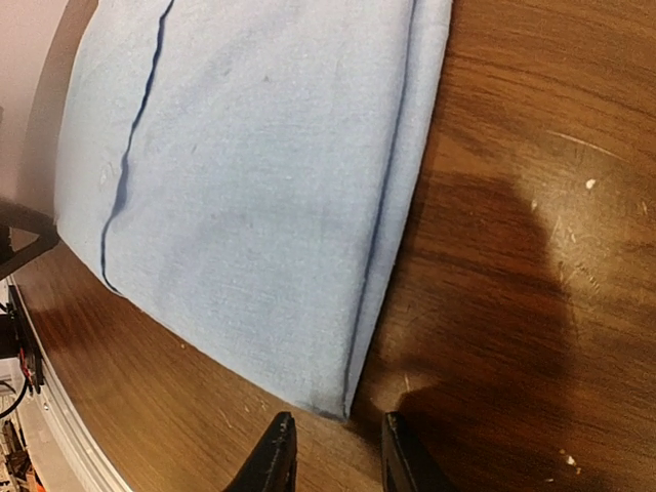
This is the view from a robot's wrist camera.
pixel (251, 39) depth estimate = 11.4 cm
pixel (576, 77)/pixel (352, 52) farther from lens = pixel (352, 52)
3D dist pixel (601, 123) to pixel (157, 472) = 26.7 cm
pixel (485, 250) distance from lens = 8.3 cm
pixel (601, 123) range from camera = 6.7 cm
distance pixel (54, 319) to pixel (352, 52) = 34.4 cm
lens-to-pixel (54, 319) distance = 25.5 cm
